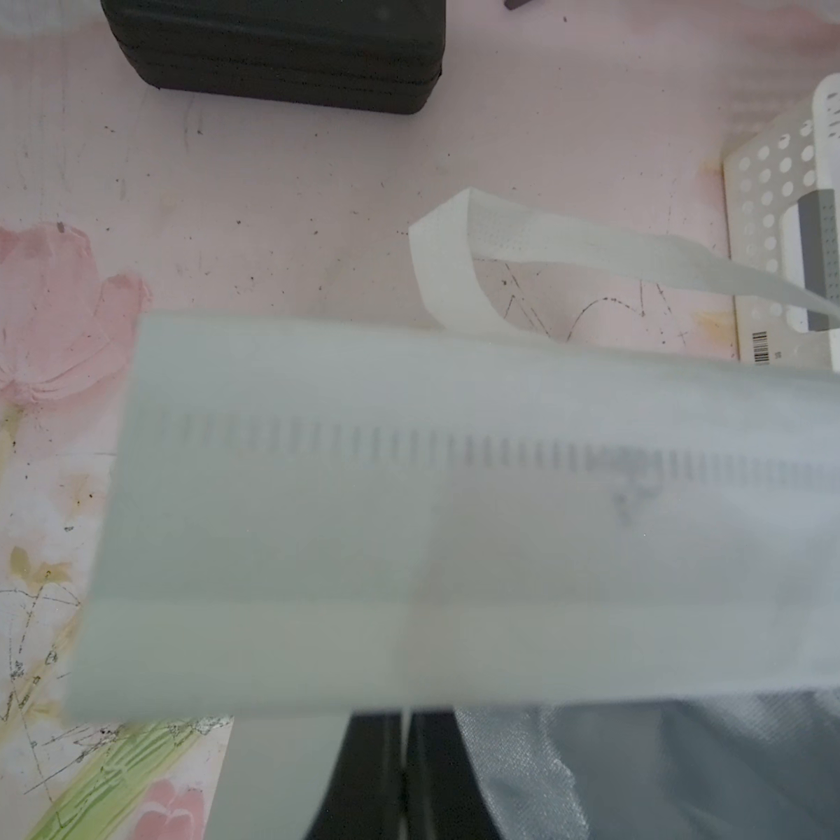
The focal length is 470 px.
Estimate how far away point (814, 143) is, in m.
0.29
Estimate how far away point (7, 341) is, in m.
0.29
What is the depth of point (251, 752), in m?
0.32
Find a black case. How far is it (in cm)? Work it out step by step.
Position in the image: (345, 54)
Edge pixels: (127, 56), (441, 56)
Apparent size = 441 - 127 = 314 px
Real size ~ 18.1 cm
Depth = focal length * real size / apparent size = 470 * 18.1 / 314 = 27.1 cm
